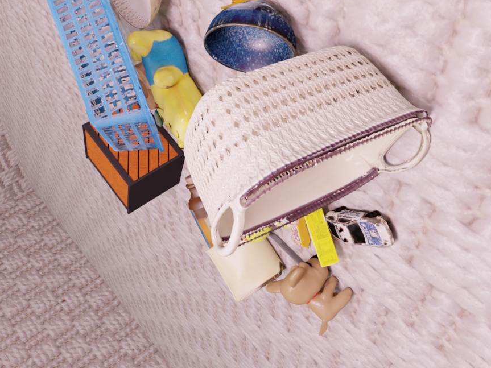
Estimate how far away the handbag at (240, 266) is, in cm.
99.0
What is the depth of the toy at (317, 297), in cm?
84.5
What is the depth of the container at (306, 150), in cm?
54.9
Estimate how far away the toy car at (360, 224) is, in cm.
70.7
